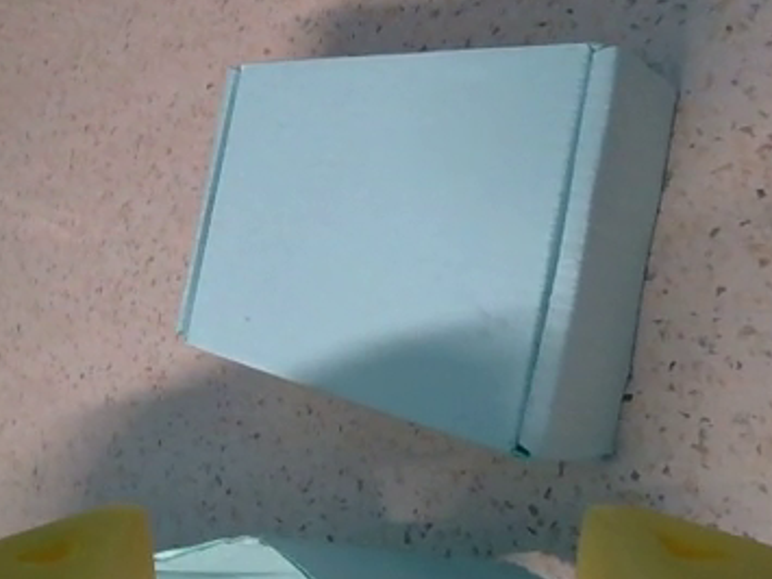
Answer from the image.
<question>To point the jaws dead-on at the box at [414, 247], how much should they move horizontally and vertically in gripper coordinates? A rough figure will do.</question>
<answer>The gripper should go 2 cm right and 4 cm down.</answer>
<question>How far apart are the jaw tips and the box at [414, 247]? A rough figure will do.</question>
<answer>I'd put it at 15 cm.</answer>
